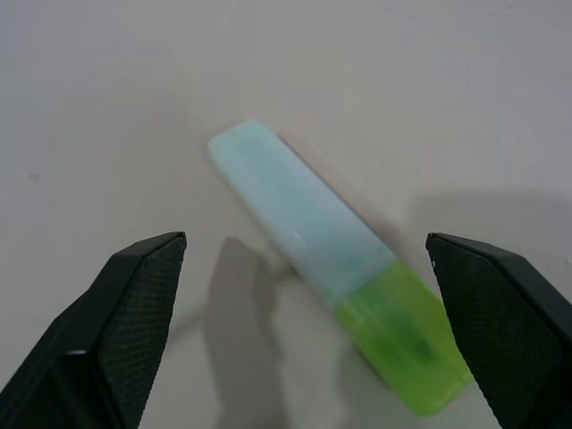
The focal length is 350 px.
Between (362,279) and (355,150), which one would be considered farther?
(355,150)

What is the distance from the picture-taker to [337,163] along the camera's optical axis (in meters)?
0.14

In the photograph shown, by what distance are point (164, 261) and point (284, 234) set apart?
43 mm

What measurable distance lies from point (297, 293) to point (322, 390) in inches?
1.14

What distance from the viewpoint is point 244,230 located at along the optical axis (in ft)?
0.42

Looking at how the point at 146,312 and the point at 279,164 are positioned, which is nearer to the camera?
the point at 146,312

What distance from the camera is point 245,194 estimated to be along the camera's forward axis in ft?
0.42

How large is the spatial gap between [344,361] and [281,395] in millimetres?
20

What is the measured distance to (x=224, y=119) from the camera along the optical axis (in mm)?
152

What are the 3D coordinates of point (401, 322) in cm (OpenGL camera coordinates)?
(3.2, -2.9, -9.6)

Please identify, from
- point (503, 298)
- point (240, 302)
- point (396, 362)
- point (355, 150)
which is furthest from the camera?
point (355, 150)

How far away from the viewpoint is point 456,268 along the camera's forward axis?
0.09 m

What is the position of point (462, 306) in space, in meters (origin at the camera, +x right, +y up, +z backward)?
(0.042, -0.022, -0.083)

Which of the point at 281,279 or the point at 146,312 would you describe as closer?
the point at 146,312

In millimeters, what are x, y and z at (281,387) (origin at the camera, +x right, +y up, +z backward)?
(-1, -50, -101)

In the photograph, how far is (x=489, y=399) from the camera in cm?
7.4

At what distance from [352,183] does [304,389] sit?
0.07 meters

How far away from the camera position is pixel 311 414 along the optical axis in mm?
97

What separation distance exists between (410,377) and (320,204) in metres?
0.06

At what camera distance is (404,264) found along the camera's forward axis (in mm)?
106

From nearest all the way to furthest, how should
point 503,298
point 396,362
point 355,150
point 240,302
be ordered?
point 503,298, point 396,362, point 240,302, point 355,150

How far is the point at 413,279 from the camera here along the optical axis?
0.10 meters
